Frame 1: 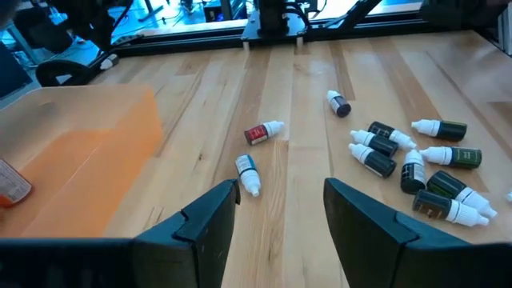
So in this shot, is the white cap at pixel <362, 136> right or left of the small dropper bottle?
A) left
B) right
A

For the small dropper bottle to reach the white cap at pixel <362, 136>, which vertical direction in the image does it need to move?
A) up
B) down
A

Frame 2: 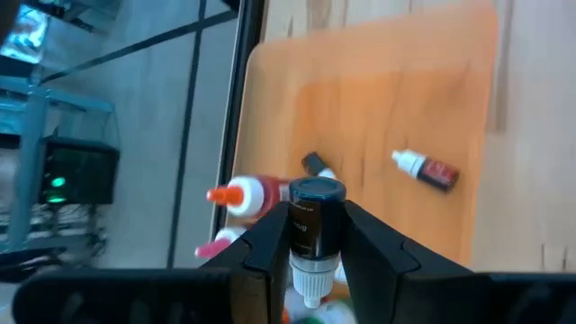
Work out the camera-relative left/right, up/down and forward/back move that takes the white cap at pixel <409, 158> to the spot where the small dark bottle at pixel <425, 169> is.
right 0.009 m, down 0.008 m and back 0.007 m

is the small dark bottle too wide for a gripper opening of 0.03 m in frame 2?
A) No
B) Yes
A

